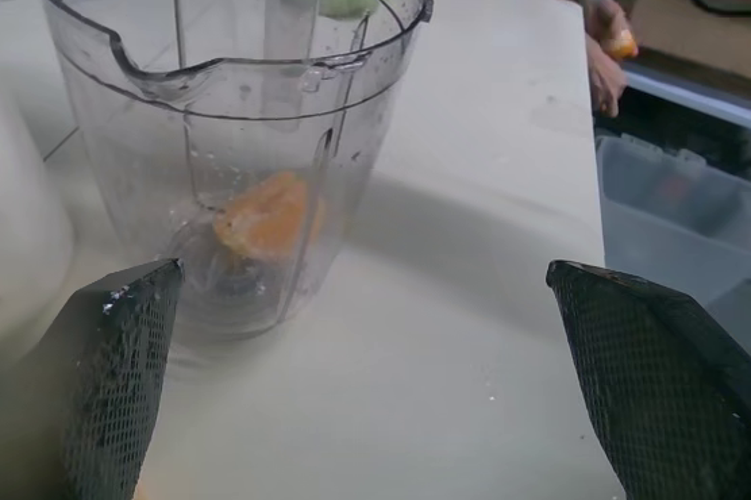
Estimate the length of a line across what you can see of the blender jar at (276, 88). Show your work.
Actual size: about 11.2 cm
Edge pixels: (88, 147), (413, 46)
Size in the image = sqrt((413 - 88)^2 + (147 - 46)^2) = 340 px
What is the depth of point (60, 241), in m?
0.267
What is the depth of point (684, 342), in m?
0.067
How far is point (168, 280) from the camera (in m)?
0.092
